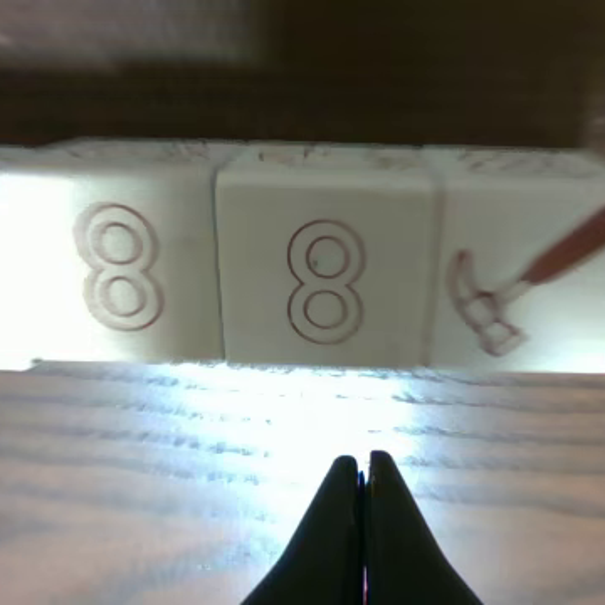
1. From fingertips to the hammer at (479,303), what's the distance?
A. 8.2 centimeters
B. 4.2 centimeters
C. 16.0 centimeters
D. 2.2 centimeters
B
